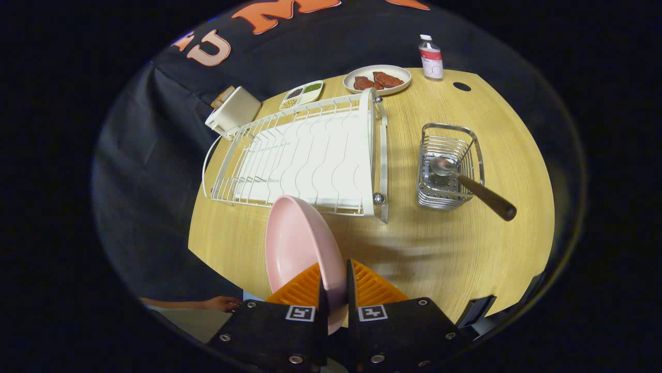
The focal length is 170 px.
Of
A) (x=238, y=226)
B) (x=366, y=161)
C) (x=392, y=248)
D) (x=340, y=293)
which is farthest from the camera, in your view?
(x=238, y=226)

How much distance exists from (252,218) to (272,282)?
0.655 feet

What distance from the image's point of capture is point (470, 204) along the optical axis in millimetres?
201

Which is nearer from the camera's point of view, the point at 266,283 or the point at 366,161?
the point at 366,161

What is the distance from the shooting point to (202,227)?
1.479ft

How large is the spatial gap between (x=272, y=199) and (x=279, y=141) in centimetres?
18.0

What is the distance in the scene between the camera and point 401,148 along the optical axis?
28.3cm

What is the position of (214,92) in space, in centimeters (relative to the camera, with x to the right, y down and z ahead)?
(-69.5, -66.1, 59.8)

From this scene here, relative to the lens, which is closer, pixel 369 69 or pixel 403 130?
pixel 403 130

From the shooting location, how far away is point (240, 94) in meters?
0.451

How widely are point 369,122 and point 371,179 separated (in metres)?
0.077

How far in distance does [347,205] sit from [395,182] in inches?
3.61

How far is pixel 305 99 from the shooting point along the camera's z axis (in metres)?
0.440

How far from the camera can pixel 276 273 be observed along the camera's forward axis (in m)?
0.222

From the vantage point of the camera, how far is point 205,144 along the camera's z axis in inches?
31.64

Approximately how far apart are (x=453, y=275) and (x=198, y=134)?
1.296 metres

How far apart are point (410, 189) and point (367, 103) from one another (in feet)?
0.530

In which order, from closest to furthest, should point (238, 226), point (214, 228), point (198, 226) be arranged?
1. point (238, 226)
2. point (214, 228)
3. point (198, 226)

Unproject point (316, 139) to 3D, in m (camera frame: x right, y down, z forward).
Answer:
(-0.042, -0.136, 0.358)

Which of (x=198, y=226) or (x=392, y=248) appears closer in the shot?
(x=392, y=248)

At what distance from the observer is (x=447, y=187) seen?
210 millimetres

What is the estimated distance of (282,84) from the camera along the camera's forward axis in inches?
22.97

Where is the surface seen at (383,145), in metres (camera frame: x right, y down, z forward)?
(0.084, -0.097, 0.282)
